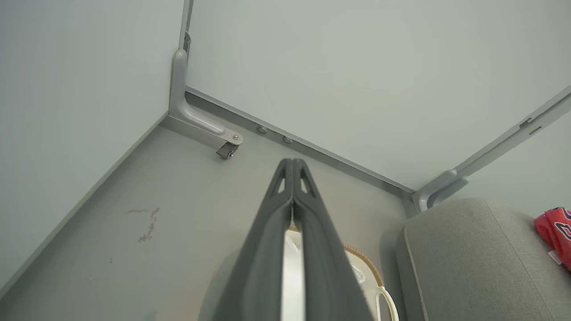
Operator: How far does the seat @ (473, 258) lie from the point of view of this shot?
Robot: 43.5 cm.
Operator: the depth at the spot at pixel (53, 257)?
Robot: 35.5 cm.
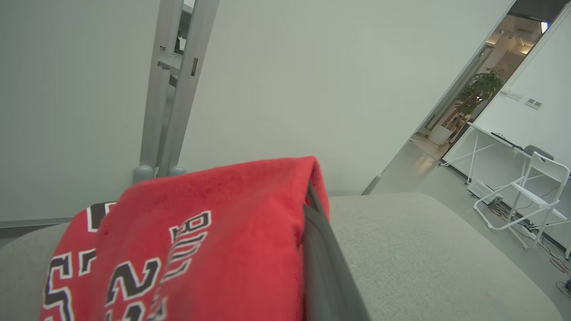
Operator: How far does the seat @ (424, 249) lie from the point of view of this shot?
Robot: 45.2 cm.
Operator: the depth at the spot at pixel (427, 238)?
Robot: 49.8 cm.
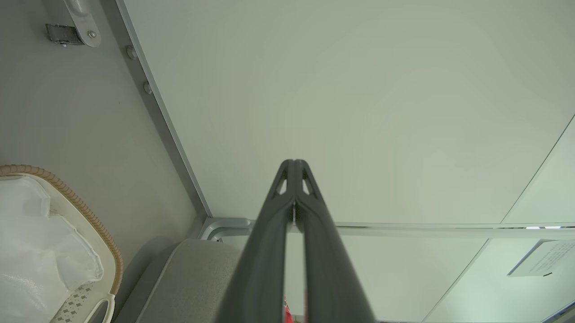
Operator: How far does the pale wall panel @ (359, 111) lie from the point of view of this shot?
Robot: 58.4 cm.
Operator: the depth at the spot at pixel (512, 222)?
Robot: 74.8 cm.
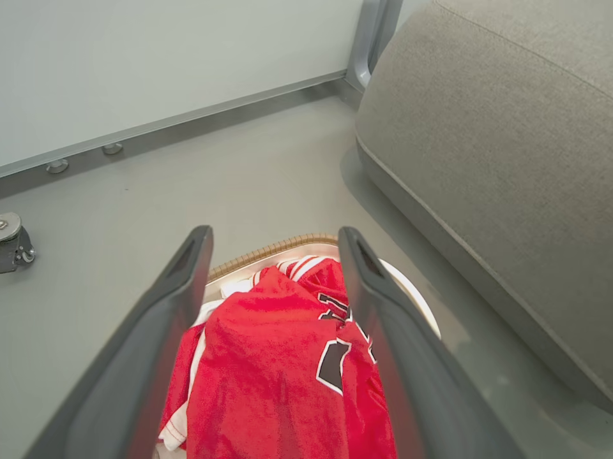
Operator: How far does the spot at pixel (15, 106) lie from the point of view of this shot?
Robot: 38.3 cm.
Operator: the depth at the red cloth @ (268, 356)?
Robot: 27.2 cm.
